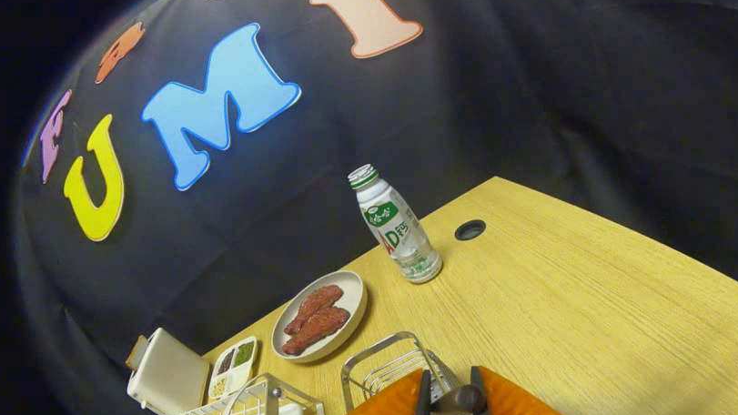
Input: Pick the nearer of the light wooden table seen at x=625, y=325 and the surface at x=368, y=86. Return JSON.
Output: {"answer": "light wooden table seen at x=625, y=325"}
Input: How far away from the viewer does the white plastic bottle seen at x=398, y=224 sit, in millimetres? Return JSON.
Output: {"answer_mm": 370}
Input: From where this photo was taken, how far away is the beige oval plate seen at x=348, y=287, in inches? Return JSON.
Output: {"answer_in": 19.4}
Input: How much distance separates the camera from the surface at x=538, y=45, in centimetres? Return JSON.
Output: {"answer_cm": 50.4}
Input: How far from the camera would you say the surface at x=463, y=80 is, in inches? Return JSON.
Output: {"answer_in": 23.0}
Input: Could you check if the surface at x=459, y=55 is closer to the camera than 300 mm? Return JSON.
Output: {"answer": false}
